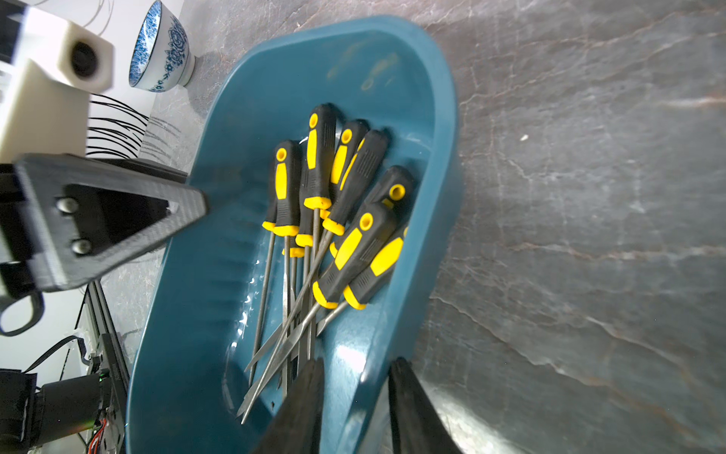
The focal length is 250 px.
In the image from the wrist camera, what shift lines the gripper up on the glossy teal storage box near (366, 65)? Answer in a sentence.
=> Aiming the tool tip at the glossy teal storage box without moving forward requires 0.4 cm right and 9.7 cm up.
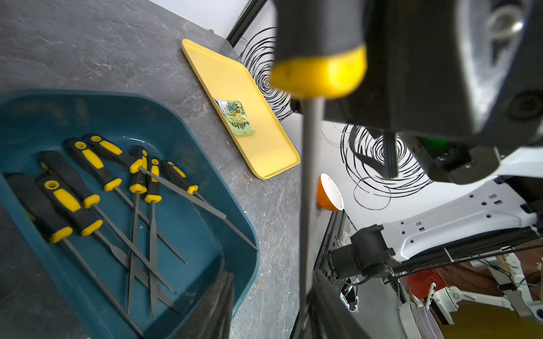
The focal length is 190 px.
In the image from the wrist camera, what shift lines the gripper up on the glossy teal storage box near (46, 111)? Answer in a sentence.
=> Aiming the tool tip at the glossy teal storage box without moving forward requires 20.4 cm left and 5.6 cm up.
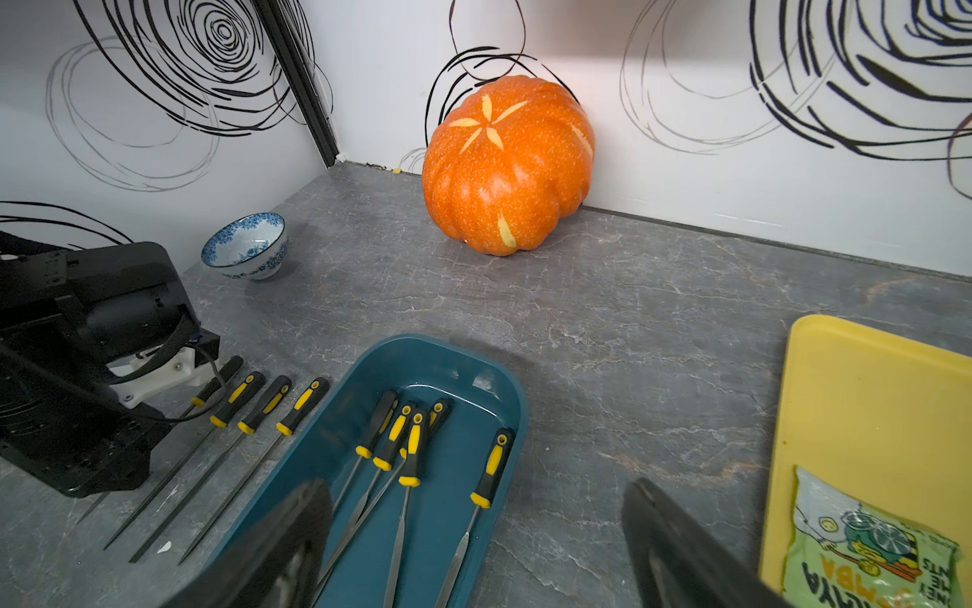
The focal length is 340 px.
In the image from the wrist camera, what shift lines the gripper up on the green packet? Answer in a sentence.
=> Aiming the tool tip at the green packet without moving forward requires 25.4 cm right and 15.4 cm down.
